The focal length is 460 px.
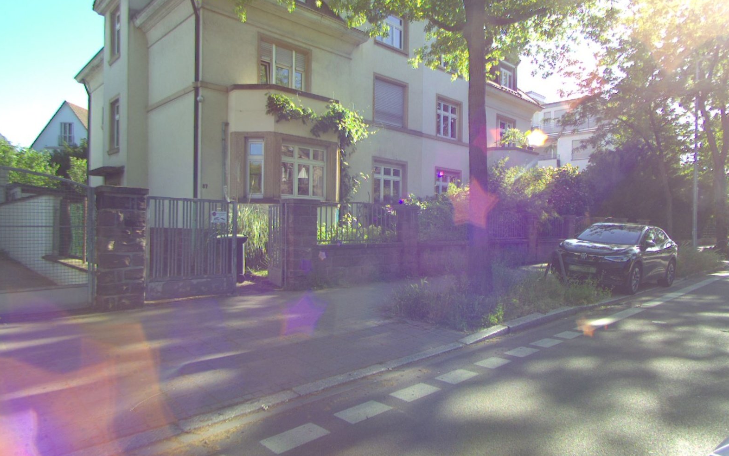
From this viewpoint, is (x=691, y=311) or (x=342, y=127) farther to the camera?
(x=342, y=127)

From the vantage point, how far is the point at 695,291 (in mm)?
11225

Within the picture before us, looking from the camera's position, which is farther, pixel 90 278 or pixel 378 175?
pixel 378 175

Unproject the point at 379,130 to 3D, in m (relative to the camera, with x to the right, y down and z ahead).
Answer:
(0.57, -3.68, 18.07)

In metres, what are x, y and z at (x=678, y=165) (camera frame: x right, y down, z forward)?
(19.87, -3.83, 29.52)

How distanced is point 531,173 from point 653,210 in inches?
398

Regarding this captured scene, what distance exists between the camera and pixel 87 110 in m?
21.6

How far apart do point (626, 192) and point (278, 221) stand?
24.1m

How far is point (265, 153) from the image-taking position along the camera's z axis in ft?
43.4

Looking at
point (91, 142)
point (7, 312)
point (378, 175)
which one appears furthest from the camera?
point (91, 142)

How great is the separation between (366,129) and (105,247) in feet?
39.7

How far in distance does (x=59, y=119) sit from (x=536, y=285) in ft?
195

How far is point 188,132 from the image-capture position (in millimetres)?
13580

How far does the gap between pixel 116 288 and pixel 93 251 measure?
2.06ft

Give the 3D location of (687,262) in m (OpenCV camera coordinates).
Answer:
(10.36, 1.07, 14.98)

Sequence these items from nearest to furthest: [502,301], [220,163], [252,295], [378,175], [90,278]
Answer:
1. [90,278]
2. [502,301]
3. [252,295]
4. [220,163]
5. [378,175]

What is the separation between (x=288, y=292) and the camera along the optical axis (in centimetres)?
863

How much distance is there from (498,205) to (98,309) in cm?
1160

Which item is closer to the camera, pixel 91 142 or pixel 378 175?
pixel 378 175

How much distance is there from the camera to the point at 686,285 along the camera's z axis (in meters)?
12.4

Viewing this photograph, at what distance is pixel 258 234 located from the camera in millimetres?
12188

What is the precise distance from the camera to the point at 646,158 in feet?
90.7

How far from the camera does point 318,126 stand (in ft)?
46.6
